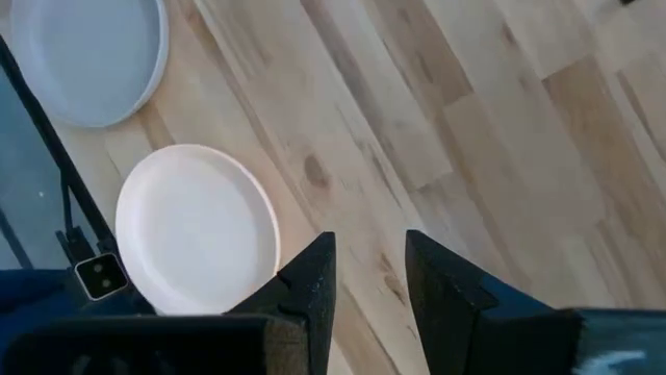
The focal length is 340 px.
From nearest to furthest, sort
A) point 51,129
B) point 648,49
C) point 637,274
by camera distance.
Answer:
point 648,49 → point 637,274 → point 51,129

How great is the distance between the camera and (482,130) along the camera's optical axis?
27.5cm

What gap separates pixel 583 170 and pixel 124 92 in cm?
43.9

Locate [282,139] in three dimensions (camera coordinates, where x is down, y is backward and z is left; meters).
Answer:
(-0.047, -0.319, 0.054)

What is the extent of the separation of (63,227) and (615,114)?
0.54 meters

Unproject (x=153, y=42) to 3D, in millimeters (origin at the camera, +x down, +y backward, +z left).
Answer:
(-148, -339, 189)

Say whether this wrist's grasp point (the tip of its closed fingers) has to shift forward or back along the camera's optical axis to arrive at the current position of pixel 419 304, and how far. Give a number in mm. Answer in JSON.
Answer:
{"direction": "back", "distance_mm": 19}

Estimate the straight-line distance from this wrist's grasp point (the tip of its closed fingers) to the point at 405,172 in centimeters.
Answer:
19.5

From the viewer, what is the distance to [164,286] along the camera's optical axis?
1.216ft

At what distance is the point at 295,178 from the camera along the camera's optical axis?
32.1 centimetres

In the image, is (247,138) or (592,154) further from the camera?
(247,138)

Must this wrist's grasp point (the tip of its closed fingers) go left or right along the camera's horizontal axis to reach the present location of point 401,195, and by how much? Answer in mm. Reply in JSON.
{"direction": "right", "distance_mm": 44}

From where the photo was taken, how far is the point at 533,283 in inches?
11.11

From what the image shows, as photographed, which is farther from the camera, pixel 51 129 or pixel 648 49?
pixel 51 129

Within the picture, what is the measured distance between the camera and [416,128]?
28.8cm

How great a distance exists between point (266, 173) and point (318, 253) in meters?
0.25

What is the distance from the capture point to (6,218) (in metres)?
0.41

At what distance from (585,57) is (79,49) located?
1.588ft

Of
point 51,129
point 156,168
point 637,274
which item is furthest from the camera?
point 51,129

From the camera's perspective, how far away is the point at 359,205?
310mm

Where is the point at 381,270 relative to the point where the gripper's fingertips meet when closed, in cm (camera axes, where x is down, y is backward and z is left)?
(5.7, -20.4, -2.8)

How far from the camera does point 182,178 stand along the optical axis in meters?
0.35

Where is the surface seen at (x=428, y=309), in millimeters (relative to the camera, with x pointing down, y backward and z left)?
(30, -84, -22)

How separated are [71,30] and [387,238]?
15.87 inches

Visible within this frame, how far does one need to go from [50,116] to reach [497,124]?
478 millimetres

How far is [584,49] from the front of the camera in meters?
0.25

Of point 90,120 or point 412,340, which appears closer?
point 412,340
